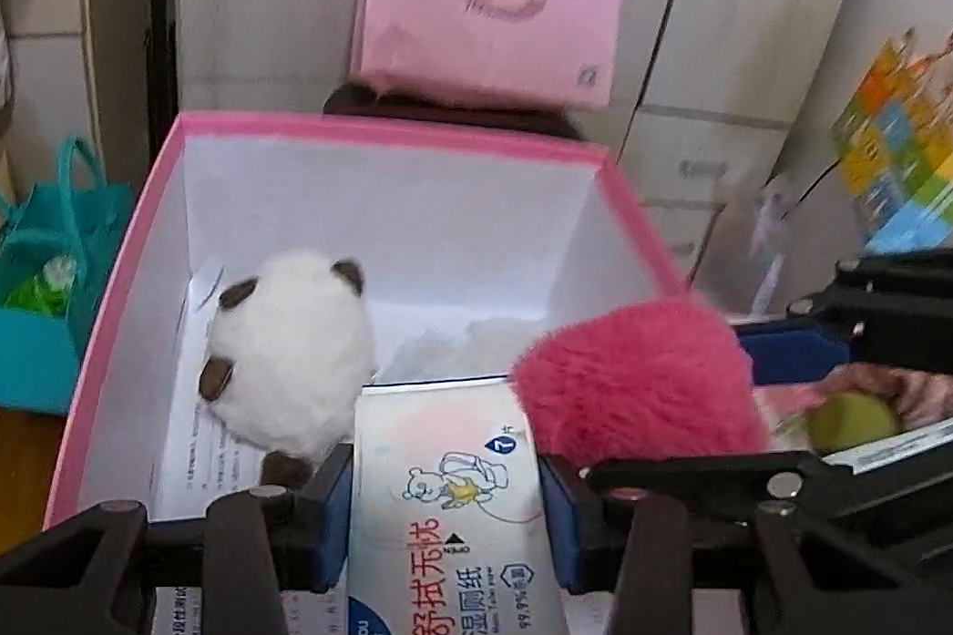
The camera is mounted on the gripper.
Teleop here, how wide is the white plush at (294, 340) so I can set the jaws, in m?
0.065 m
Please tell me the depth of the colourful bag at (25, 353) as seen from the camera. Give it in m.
0.718 m
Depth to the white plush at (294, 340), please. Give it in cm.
24.3 cm
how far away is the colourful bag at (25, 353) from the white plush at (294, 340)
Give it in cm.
65.9 cm
